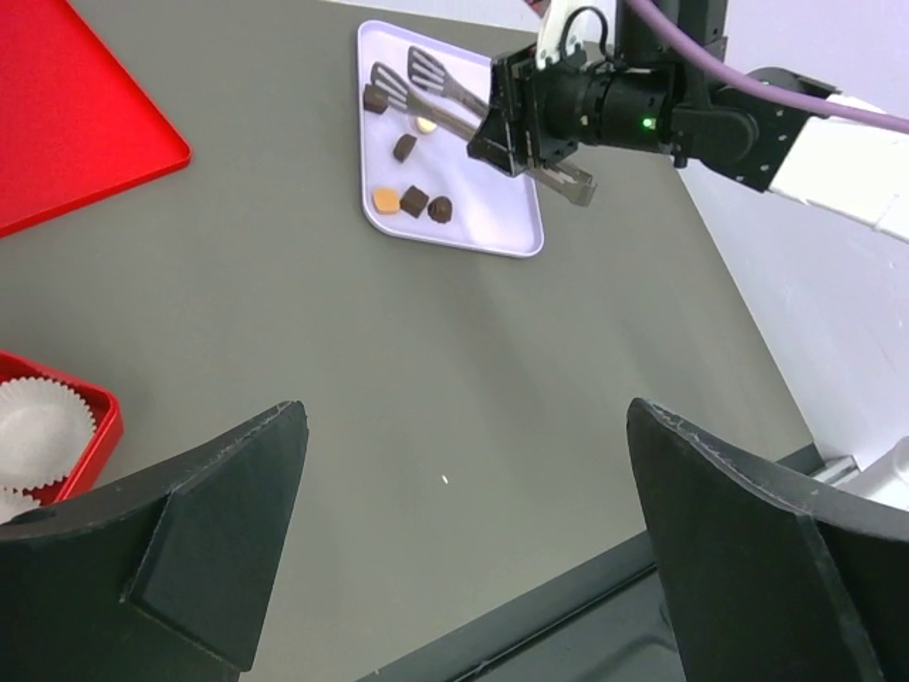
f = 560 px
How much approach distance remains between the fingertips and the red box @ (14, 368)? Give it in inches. 5 in
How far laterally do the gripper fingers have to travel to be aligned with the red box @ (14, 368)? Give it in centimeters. 30 cm to the left
